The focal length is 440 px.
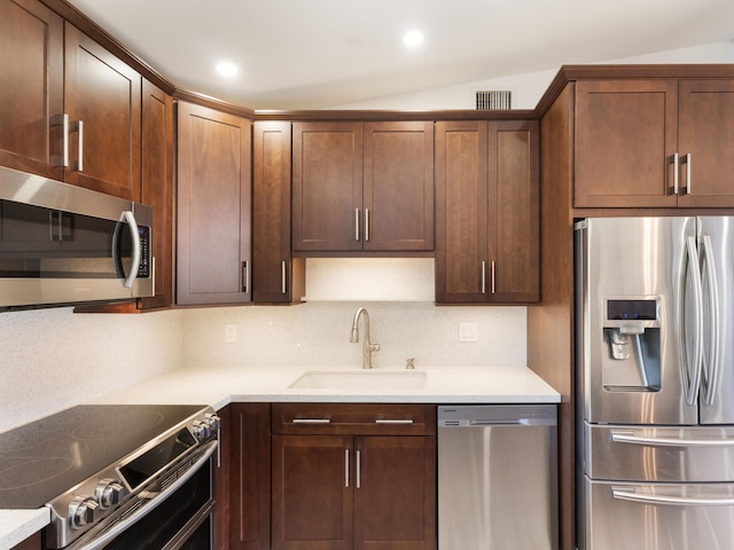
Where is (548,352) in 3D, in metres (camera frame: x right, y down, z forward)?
(0.92, 0.39, 2.24)

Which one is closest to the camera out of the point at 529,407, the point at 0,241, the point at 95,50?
the point at 0,241

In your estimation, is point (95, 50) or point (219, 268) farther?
point (219, 268)

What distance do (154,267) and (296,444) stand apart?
1040 millimetres

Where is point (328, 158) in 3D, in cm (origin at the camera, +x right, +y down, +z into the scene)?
(-21, -64, 244)

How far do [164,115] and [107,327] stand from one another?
1.05 m

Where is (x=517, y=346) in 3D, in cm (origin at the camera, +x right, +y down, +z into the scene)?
(92, 44, 269)

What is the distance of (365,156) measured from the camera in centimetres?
243

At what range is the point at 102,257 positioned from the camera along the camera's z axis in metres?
1.46

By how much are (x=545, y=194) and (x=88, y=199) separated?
79.5 inches

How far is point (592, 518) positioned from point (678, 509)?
0.34m

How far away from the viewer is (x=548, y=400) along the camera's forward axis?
2.04m

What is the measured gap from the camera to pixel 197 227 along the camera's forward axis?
2.22 meters

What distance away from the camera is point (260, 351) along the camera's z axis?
2.74 metres

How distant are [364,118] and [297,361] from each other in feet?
4.88

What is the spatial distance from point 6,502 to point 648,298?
7.22ft

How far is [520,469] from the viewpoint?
205 centimetres

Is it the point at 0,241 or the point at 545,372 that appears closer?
the point at 0,241

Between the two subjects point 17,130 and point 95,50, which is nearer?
point 17,130

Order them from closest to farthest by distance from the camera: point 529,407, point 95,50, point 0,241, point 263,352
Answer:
point 0,241 < point 95,50 < point 529,407 < point 263,352

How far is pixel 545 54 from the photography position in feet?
7.91

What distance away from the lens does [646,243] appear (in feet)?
5.93

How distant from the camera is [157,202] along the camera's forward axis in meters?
2.00
